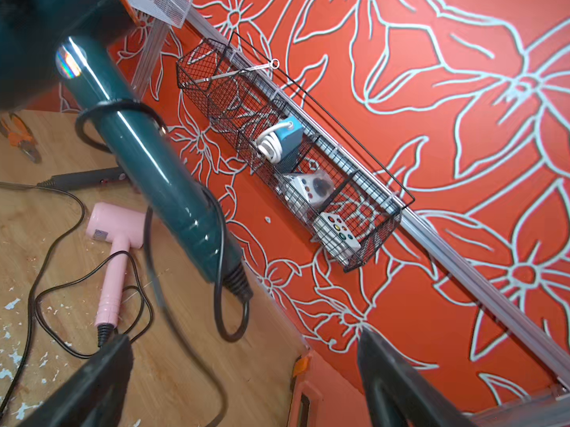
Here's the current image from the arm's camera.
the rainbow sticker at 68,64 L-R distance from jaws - left by 10.3 cm
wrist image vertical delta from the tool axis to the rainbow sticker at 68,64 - up by 8.4 cm
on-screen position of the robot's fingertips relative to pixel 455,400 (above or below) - above
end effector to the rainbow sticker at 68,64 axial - 10.4 cm
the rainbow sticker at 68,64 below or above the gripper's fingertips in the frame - above
